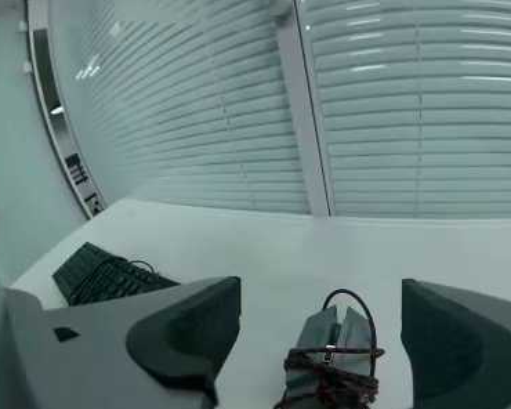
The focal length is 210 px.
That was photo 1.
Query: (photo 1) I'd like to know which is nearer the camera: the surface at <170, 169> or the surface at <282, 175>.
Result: the surface at <282, 175>
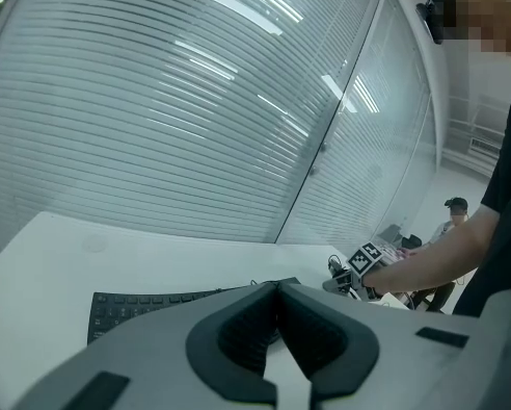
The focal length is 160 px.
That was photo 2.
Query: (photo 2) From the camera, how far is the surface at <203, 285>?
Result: 14.0 inches
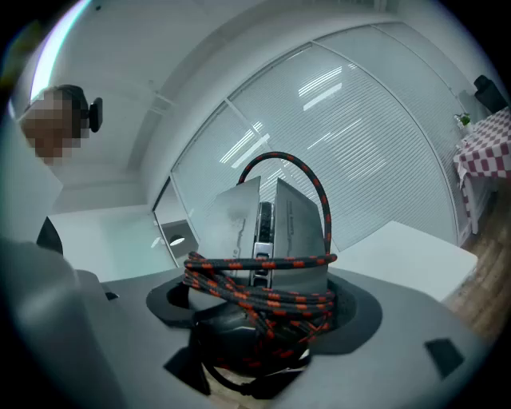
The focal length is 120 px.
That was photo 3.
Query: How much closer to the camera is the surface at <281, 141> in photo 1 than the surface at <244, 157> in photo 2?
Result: 4.4 inches
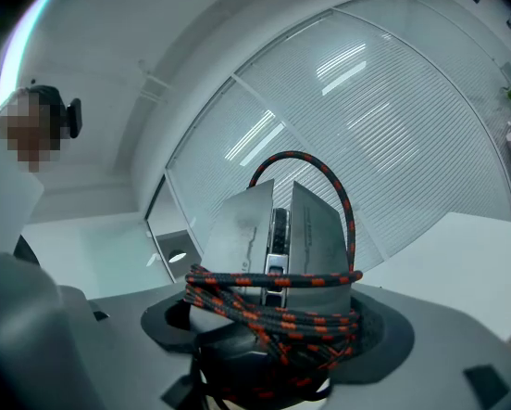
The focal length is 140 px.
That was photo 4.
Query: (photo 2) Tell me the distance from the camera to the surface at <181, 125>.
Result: 14.9 inches
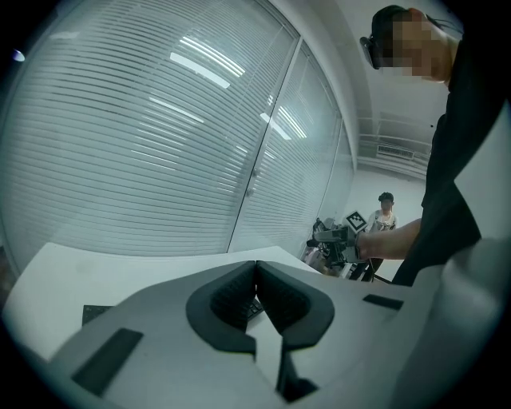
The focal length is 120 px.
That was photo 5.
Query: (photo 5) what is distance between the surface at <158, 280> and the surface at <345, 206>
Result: 158.4 inches
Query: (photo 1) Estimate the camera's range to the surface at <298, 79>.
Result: 11.4 inches
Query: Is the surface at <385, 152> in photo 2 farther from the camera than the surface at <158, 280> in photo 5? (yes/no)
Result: yes
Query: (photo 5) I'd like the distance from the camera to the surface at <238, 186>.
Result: 23.4 inches
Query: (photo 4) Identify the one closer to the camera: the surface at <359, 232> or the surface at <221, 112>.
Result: the surface at <359, 232>
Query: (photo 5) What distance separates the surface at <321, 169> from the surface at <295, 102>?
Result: 30.6 inches
